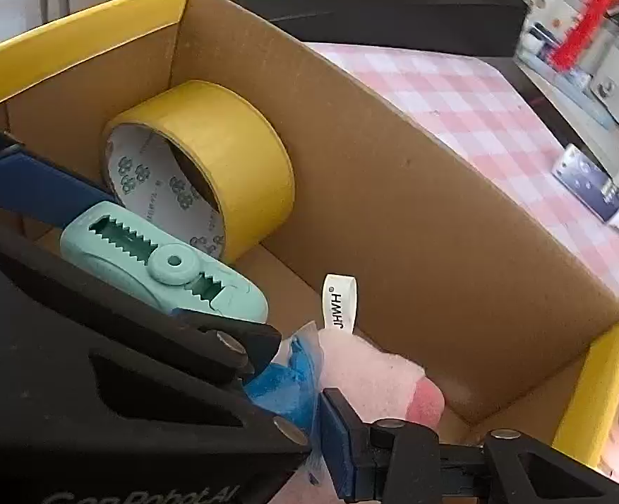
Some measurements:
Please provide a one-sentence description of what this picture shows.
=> A black robotic gripper reaches into an open cardboard box that holds a roll of yellow tape, a mint-green tool with a toothed slot, and a pink plush item with a white tag.
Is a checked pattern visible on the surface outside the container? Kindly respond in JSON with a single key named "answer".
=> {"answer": "yes"}
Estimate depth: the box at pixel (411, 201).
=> 20.3 cm.
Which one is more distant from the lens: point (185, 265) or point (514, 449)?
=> Point (185, 265).
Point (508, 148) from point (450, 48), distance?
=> 14.5 cm.
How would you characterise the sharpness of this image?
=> Slightly soft, but generally clear.
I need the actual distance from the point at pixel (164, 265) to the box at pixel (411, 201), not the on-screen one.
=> 10.3 cm.
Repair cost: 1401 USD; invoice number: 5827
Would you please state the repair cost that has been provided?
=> The repair cost is 1401 USD.
